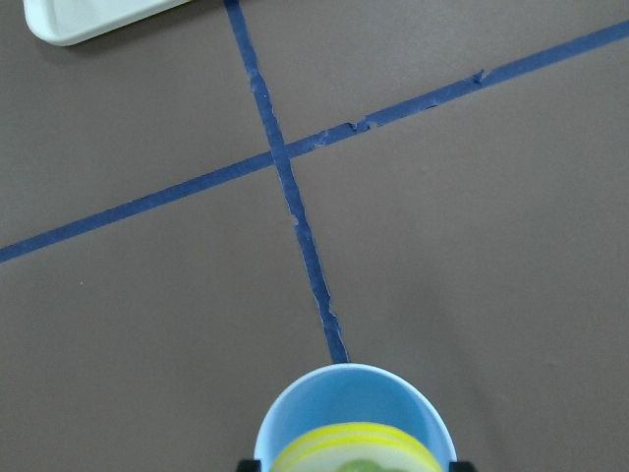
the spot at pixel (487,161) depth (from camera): 26.6 cm
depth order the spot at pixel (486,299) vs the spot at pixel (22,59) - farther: The spot at pixel (22,59)
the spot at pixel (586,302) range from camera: 24.4 cm
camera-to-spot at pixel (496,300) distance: 25.2 cm
